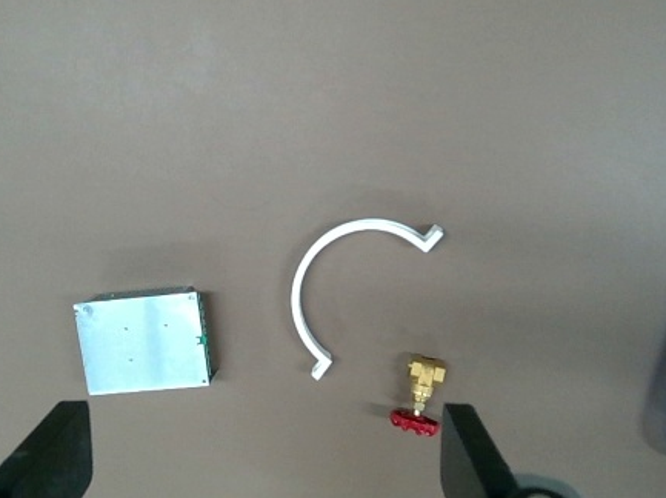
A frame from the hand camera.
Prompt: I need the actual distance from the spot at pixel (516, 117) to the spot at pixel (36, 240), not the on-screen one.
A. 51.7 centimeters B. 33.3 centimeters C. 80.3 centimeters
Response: A.

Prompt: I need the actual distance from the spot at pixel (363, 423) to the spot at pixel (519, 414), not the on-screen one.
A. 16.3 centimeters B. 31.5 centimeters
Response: A.

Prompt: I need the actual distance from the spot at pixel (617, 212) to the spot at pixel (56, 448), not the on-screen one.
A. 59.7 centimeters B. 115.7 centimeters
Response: A.

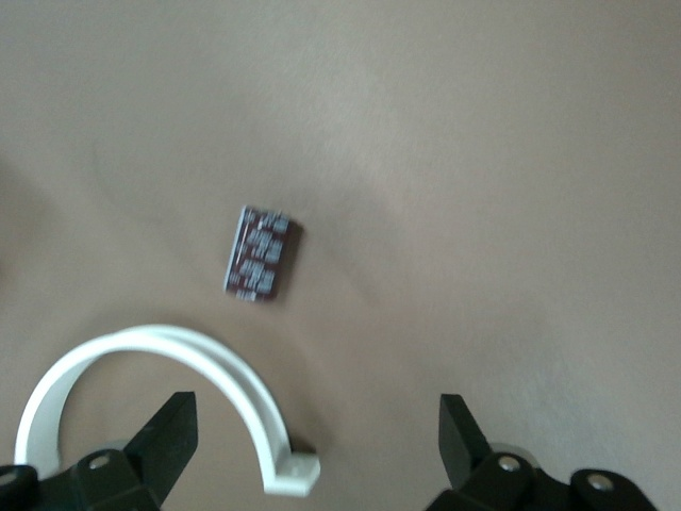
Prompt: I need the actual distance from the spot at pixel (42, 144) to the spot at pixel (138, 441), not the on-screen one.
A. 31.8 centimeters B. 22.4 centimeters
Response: B.

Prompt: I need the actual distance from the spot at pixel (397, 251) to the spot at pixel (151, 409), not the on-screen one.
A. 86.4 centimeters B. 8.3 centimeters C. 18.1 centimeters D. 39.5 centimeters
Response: C.

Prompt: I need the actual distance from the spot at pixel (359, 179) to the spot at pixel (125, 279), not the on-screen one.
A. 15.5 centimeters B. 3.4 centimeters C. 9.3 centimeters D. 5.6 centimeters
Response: A.

